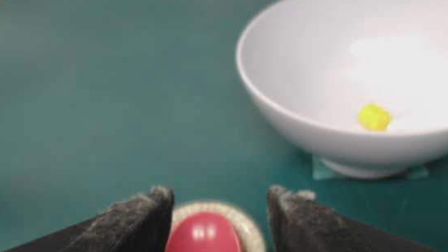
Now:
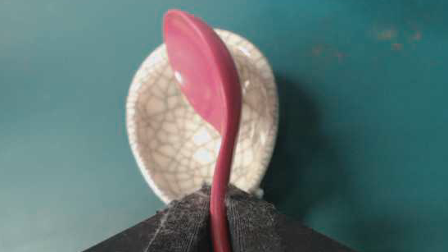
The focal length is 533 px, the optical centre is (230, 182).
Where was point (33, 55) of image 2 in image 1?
[66, 193]
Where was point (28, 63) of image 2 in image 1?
[60, 199]
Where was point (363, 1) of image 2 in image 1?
[353, 211]
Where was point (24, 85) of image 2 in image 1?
[50, 216]
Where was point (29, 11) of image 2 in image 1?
[74, 159]
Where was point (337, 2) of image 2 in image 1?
[332, 207]
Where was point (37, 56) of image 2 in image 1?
[69, 195]
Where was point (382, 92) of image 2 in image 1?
out of view
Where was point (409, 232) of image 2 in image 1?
out of view
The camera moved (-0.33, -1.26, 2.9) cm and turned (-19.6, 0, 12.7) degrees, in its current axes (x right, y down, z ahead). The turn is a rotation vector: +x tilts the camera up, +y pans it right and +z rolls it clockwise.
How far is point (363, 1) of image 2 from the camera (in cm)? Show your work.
Match in image 1: (353, 211)
Lens distortion: small
With the camera's turn undone = (353, 211) rotated by (19.6, 0, -12.7) degrees = (342, -4)
Disparity in x = 342 - 363 = -21 px
Pixels from centre = 342 - 230 = 112 px
Depth = (focal length · move right - pixels from centre · move ahead) / disparity = (533 · (-0.33) - 112 · 2.9) / (-21) = (-175.89 - 324.8) / (-21) = -500.69 / (-21) = 23.8 cm
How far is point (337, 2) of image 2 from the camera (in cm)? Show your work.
Match in image 1: (332, 207)
Lens distortion: small
With the camera's turn undone = (332, 207) rotated by (19.6, 0, -12.7) degrees = (319, -3)
Disparity in x = 319 - 337 = -18 px
Pixels from centre = 319 - 230 = 89 px
Depth = (focal length · move right - pixels from centre · move ahead) / disparity = (533 · (-0.33) - 89 · 2.9) / (-18) = (-175.89 - 258.1) / (-18) = -433.99 / (-18) = 24.1 cm
